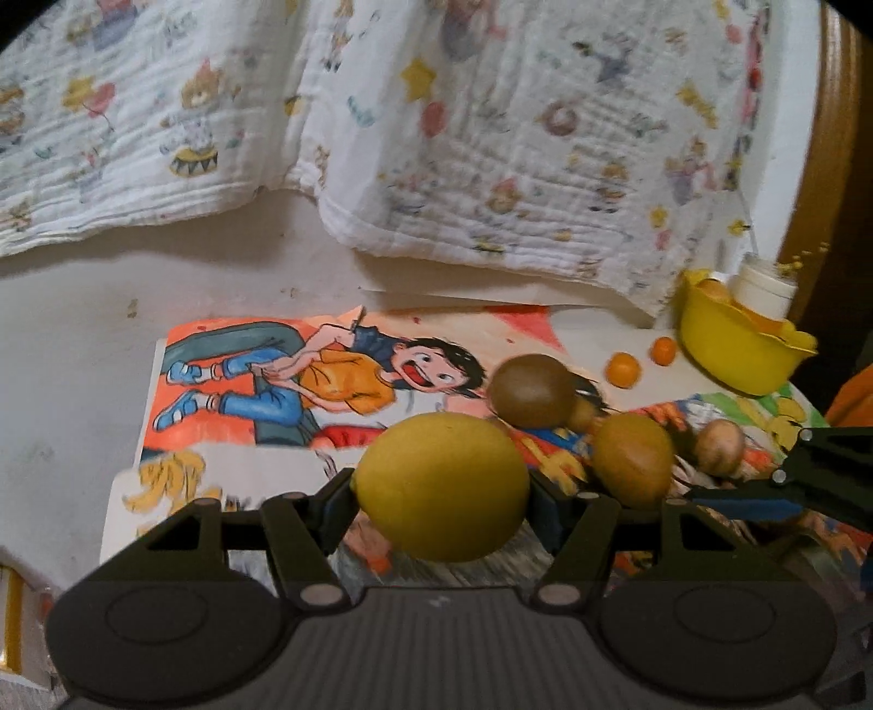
1. With view-space z negative in front of the camera, would the yellow lemon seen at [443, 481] or the brown round fruit seen at [532, 390] have a z of smaller magnitude? Answer the yellow lemon or the brown round fruit seen at [532, 390].
the yellow lemon
2. Sorting items by how far they are from the camera, closest first, does the brown round fruit seen at [532, 390] come after the yellow lemon?
yes
